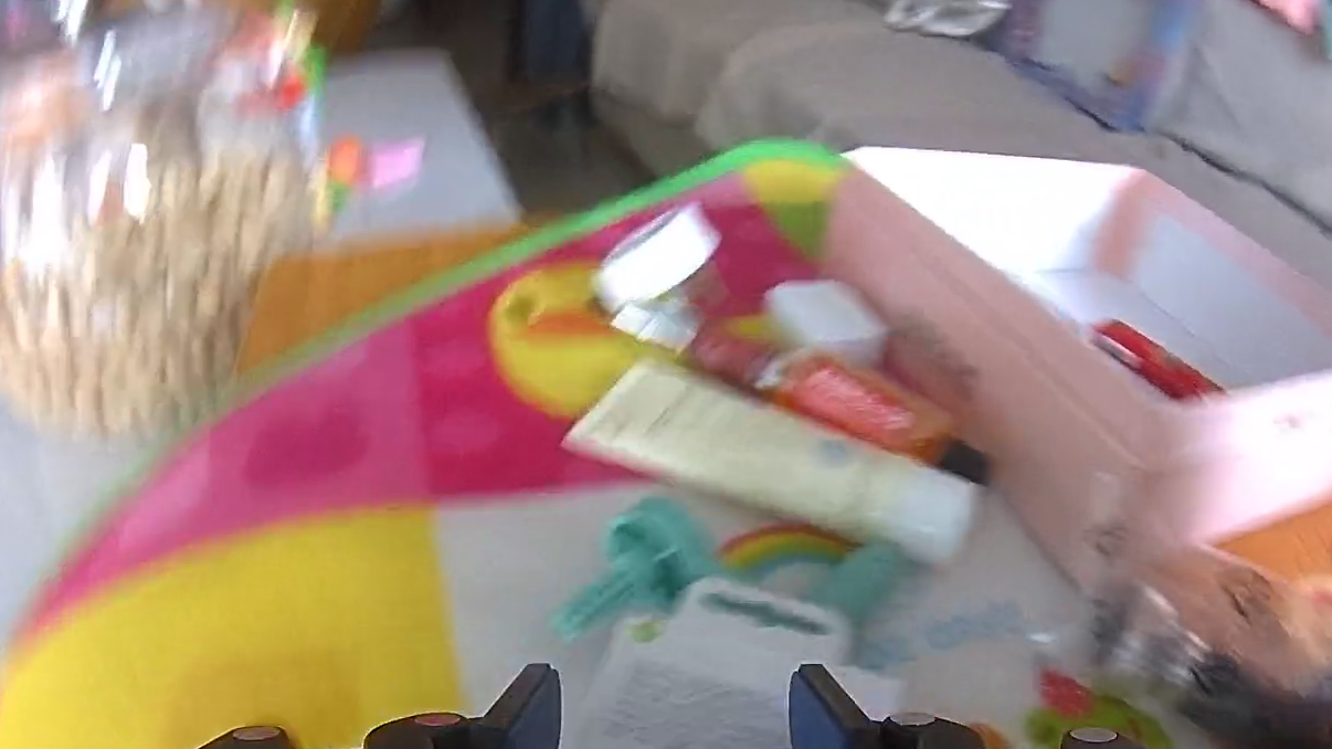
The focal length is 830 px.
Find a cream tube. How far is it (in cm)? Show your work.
Location: (672, 424)
Edge pixels: (760, 507), (789, 414)
Apparent size = √((789 - 760)² + (507 - 414)²) = 97 px
Physical size ≈ 3.2 cm
Distance from the camera = focal length × physical size / apparent size = 830 × 3.2 / 97 = 27.4 cm
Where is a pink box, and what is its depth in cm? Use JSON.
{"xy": [1187, 468], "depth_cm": 21.3}
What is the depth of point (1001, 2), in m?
1.275
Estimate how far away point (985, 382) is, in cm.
26.5
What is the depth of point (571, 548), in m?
0.238
